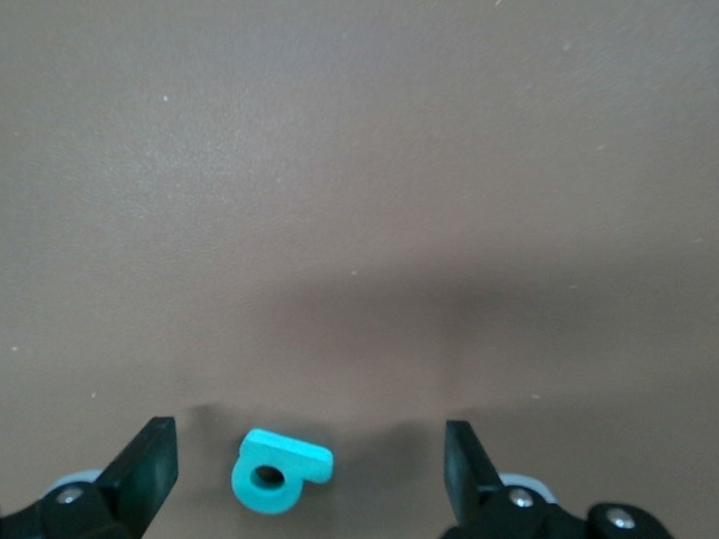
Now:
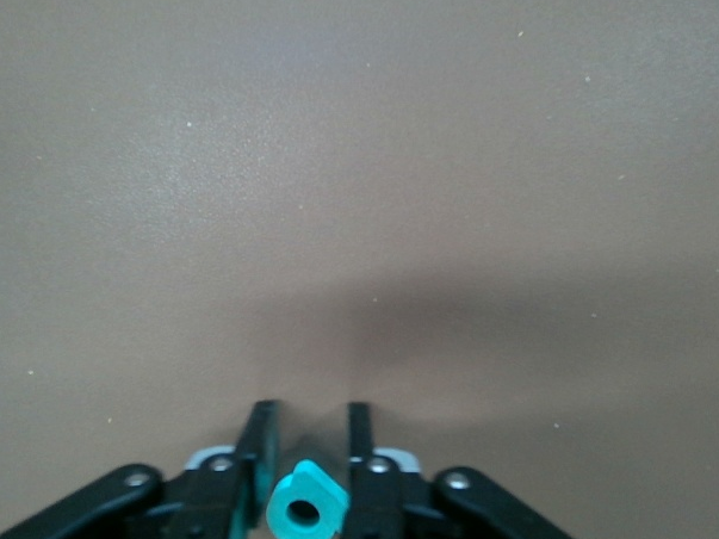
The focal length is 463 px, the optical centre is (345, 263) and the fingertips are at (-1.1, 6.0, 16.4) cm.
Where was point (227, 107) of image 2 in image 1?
[203, 81]
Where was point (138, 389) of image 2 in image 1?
[122, 364]
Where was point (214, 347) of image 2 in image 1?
[195, 322]
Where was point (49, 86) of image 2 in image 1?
[24, 61]
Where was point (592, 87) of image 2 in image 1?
[570, 56]
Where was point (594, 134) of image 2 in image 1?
[573, 103]
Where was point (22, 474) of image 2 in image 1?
[9, 448]
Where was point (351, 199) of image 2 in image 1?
[329, 172]
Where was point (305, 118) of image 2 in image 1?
[282, 90]
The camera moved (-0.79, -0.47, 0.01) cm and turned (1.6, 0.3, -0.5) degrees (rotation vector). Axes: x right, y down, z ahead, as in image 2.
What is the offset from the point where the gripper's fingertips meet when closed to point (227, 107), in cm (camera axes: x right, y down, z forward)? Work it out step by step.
In image 1: (203, 81)
Lens distortion: small
Corrected for the turn = (203, 81) rotated by (-1.6, -0.3, 0.5) degrees = (203, 94)
Disparity in x = 203 − 227 = -24 px
Pixels from centre = 203 − 345 = -142 px
Depth = (focal length × move right − pixels from centre × move ahead) ÷ disparity = (463 × (-0.79) − (-142) × 0.01) ÷ (-24) = (-365.77 − (-1.42)) ÷ (-24) = -364.35 ÷ (-24) = 15.2 cm
Right of the camera = (x − centre x) × depth ÷ focal length = (227 − 345) × 15.2 ÷ 463 = -3.9 cm
Down from the camera = (y − centre y) × depth ÷ focal length = (107 − 263) × 15.2 ÷ 463 = -5.1 cm
From the fingertips = (right, down, depth) − fingertips = (-3.9, -5.1, 15.2) − (-1.1, 6.0, 16.4) = (-2.8, -11.1, -1.2) cm
Between the fingers? no
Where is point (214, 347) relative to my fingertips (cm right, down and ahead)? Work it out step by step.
In image 1: (195, 322)
Lens distortion: small
Corrected for the turn = (195, 322) rotated by (-1.6, -0.3, 0.5) degrees = (191, 334)
Disparity in x = 191 − 214 = -23 px
Pixels from centre = 191 − 345 = -154 px
Depth = (focal length × move right − pixels from centre × move ahead) ÷ disparity = (463 × (-0.79) − (-154) × 0.01) ÷ (-23) = (-365.77 − (-1.54)) ÷ (-23) = -364.23 ÷ (-23) = 15.8 cm
Right of the camera = (x − centre x) × depth ÷ focal length = (214 − 345) × 15.8 ÷ 463 = -4.5 cm
Down from the camera = (y − centre y) × depth ÷ focal length = (347 − 263) × 15.8 ÷ 463 = 2.9 cm
From the fingertips = (right, down, depth) − fingertips = (-4.5, 2.9, 15.8) − (-1.1, 6.0, 16.4) = (-3.4, -3.1, -0.6) cm
Between the fingers? no
